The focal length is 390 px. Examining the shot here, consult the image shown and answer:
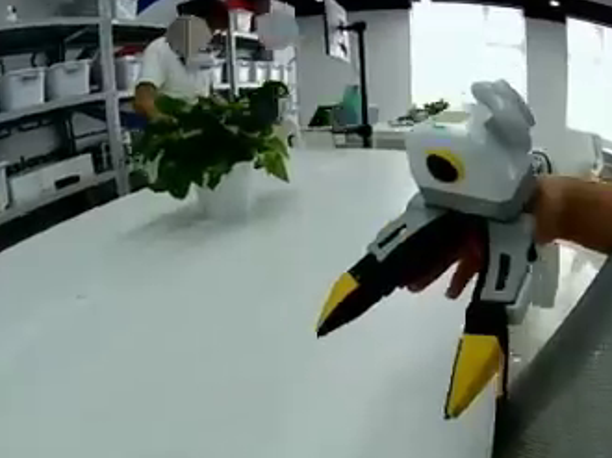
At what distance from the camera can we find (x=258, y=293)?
532mm

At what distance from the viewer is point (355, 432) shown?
0.943ft

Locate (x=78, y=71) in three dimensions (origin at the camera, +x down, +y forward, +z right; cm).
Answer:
(-104.2, 199.3, -136.3)

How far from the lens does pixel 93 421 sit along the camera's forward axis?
30.3 cm

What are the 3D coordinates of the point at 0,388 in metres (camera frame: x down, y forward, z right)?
(0.170, 0.343, -0.378)

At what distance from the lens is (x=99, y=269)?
0.665 m

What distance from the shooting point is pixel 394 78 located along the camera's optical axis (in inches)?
220.60

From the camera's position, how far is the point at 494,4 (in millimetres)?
4668

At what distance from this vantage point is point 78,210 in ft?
8.493

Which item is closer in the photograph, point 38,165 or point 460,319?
point 460,319

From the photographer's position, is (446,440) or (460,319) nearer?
(446,440)

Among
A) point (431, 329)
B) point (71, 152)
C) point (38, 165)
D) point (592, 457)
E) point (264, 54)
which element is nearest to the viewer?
point (592, 457)

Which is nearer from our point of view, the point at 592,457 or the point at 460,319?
the point at 592,457

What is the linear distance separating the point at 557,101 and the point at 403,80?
230.3 cm

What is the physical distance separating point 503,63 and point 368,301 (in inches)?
233.00

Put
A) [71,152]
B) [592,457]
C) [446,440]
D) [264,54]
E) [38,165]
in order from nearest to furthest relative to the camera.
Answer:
[592,457] → [446,440] → [38,165] → [71,152] → [264,54]

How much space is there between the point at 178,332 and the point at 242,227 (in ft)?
1.293

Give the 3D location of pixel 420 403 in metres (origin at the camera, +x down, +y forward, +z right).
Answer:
(0.153, 0.315, 0.103)

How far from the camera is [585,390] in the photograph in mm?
227

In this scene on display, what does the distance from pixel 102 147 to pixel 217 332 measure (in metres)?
2.775

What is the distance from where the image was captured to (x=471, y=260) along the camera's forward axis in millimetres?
275

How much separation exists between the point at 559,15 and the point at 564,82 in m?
1.061

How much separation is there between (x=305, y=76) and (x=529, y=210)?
20.068 feet
